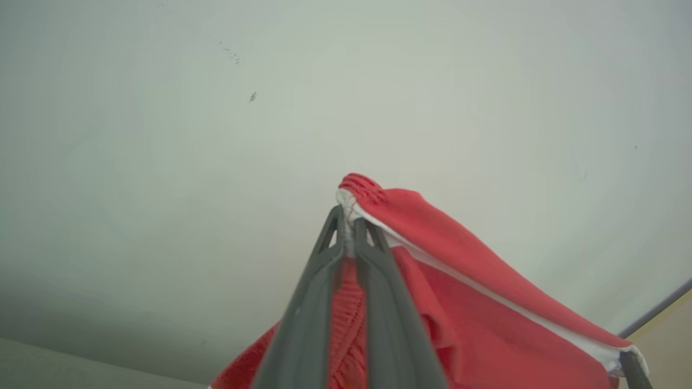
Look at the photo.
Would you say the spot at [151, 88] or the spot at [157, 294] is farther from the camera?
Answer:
spot at [157, 294]
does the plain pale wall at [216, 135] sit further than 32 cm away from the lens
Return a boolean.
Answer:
False
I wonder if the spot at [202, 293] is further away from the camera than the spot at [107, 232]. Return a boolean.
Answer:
True
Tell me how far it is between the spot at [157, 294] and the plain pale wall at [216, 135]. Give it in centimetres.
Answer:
21.6
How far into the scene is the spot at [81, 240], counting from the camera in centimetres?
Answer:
25.6
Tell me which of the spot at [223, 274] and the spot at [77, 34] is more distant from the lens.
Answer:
spot at [223, 274]
